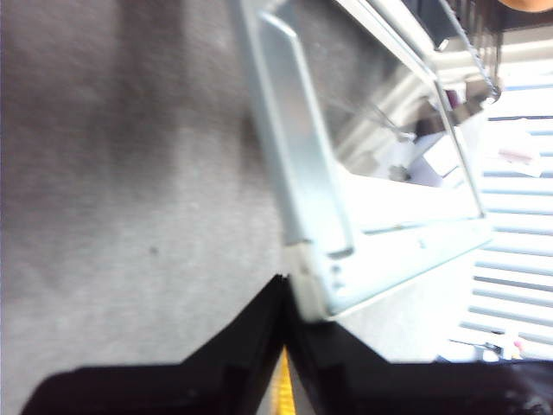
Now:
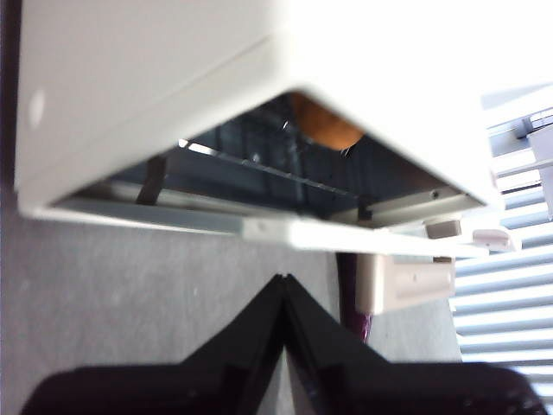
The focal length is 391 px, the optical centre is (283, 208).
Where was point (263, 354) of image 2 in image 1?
on the gripper
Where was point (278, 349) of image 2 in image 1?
on the gripper
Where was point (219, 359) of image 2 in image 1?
on the gripper
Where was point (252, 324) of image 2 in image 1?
on the gripper
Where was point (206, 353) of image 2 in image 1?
on the gripper
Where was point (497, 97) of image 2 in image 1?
out of view
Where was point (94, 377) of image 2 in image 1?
on the gripper
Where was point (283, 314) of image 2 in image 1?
on the gripper
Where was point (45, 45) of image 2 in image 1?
out of view
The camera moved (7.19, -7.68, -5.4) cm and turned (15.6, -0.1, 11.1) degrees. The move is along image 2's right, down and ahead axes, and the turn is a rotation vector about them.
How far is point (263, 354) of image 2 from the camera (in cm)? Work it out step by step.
Match in image 1: it moves with the camera, so can't triangulate
Estimated depth ≈ 8.7 cm
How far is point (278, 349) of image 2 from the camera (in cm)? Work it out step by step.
Match in image 1: it moves with the camera, so can't triangulate
Estimated depth ≈ 10.9 cm
